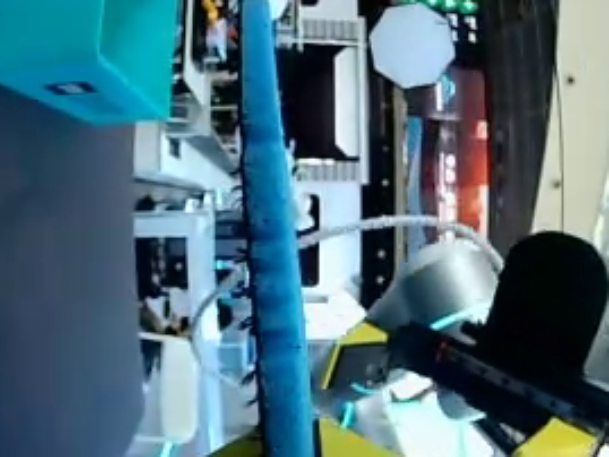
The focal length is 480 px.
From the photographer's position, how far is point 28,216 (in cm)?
52.2

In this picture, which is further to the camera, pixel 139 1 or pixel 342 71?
pixel 342 71

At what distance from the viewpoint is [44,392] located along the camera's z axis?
0.537 m

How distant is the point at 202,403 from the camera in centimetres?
205.9

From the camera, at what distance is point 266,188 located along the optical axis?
7.7cm

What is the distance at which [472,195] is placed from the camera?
22.386 ft

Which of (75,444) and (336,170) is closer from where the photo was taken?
(75,444)

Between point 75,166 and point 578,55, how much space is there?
5847mm

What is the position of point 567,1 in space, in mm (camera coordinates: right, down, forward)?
(3136, -2743, 4650)

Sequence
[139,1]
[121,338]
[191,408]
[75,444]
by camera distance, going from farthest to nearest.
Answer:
[191,408] > [121,338] > [139,1] > [75,444]

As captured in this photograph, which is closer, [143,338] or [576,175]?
[143,338]

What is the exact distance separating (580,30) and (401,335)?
6.043 m

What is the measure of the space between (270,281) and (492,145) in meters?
7.242

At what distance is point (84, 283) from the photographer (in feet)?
2.365

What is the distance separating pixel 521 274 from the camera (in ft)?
0.802

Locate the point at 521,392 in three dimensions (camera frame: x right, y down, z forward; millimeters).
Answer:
(113, 85, 220)

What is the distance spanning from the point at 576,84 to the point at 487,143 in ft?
6.383

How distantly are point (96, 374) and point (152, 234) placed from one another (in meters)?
1.374

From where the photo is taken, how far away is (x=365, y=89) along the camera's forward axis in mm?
6855

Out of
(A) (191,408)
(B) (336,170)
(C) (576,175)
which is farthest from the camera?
(B) (336,170)

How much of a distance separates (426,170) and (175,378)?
568.7 cm

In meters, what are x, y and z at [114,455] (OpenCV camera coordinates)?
(-0.366, 0.436, 0.795)

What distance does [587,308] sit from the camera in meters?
0.218
